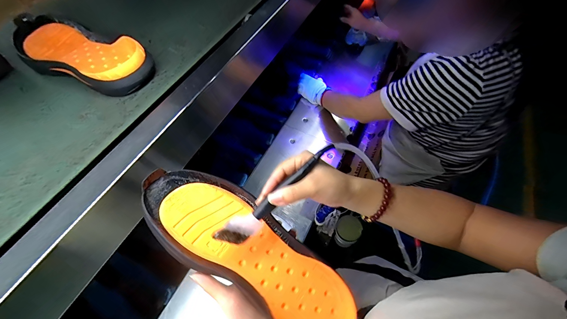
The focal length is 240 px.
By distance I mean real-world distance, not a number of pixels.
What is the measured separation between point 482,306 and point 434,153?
0.59 metres

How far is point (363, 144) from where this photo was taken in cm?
99.1

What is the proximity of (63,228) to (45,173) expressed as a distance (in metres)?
0.10

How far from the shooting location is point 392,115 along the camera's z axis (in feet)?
2.04

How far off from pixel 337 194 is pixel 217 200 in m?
0.17

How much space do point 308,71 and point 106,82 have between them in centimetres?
77.5

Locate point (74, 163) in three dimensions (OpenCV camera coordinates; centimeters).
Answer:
(-28.2, 0.5, 32.6)

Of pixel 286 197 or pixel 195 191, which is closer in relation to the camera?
pixel 286 197

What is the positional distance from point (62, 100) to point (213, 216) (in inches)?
12.52

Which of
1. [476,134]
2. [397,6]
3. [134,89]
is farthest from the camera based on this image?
[397,6]

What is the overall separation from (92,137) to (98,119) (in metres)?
0.04

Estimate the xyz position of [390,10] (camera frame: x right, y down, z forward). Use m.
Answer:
(0.497, -0.693, 1.125)

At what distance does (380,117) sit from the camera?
0.70 meters

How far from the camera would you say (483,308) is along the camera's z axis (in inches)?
7.43

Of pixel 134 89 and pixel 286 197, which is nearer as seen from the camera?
pixel 286 197

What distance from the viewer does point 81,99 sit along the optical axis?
387mm

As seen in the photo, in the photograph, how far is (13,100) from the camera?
39.4 centimetres

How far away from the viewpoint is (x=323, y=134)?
885 millimetres

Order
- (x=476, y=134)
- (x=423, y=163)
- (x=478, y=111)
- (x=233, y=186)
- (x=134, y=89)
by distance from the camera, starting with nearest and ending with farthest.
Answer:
1. (x=233, y=186)
2. (x=134, y=89)
3. (x=478, y=111)
4. (x=476, y=134)
5. (x=423, y=163)

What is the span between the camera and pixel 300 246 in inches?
12.62

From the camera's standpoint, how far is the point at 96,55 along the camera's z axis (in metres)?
0.40

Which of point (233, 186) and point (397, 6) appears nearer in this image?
point (233, 186)

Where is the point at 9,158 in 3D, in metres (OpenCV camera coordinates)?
(-0.378, -0.001, 0.333)
